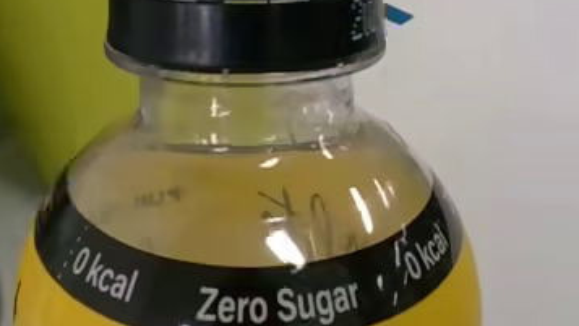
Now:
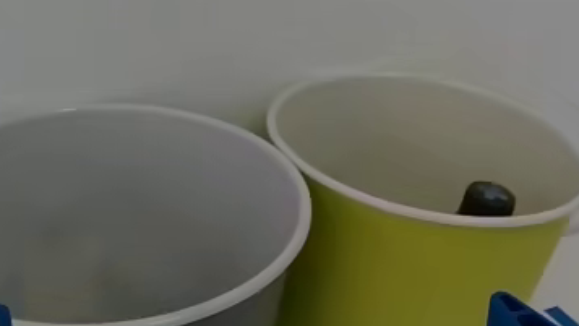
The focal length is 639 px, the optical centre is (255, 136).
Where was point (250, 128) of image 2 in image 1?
out of view
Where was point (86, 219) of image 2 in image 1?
out of view
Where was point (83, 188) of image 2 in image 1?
out of view
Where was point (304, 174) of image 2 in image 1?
out of view
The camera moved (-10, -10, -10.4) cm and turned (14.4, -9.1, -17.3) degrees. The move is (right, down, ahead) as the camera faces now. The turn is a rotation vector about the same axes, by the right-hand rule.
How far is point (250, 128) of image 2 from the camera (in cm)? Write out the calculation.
Same point in image 1: out of view, so can't triangulate
Estimated depth ≈ 48.2 cm
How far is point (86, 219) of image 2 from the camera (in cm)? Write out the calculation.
Same point in image 1: out of view, so can't triangulate
Estimated depth ≈ 43.6 cm
